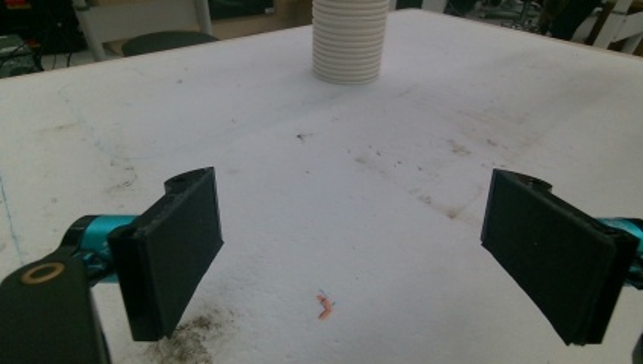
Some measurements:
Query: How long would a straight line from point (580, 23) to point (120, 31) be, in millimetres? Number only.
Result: 3162
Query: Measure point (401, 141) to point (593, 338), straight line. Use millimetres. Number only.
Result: 189
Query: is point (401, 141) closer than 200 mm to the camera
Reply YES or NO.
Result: NO
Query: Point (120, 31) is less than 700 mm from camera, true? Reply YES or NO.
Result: NO
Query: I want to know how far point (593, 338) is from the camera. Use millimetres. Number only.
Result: 67
